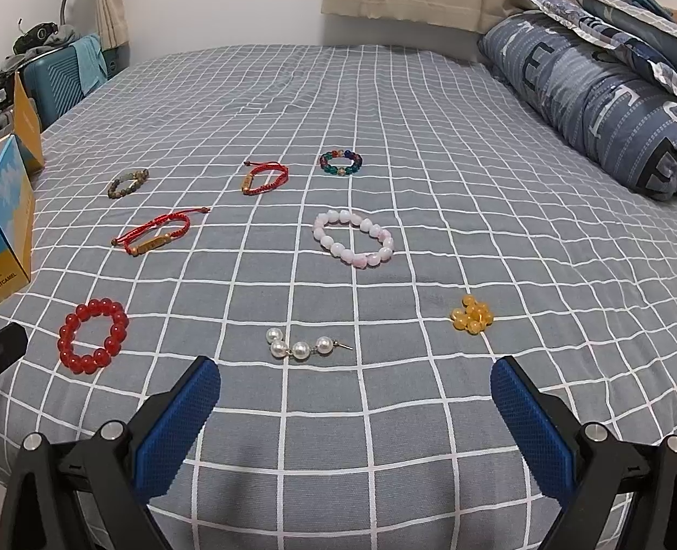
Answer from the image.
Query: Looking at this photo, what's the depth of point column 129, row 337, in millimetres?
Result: 226 mm or so.
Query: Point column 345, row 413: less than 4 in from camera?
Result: nope
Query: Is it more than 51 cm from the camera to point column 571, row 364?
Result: nope
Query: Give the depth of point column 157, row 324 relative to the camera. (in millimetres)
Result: Depth: 236 mm.
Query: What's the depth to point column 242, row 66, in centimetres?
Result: Somewhere near 88.2 cm.
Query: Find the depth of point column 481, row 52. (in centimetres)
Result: Looks like 97.5 cm.
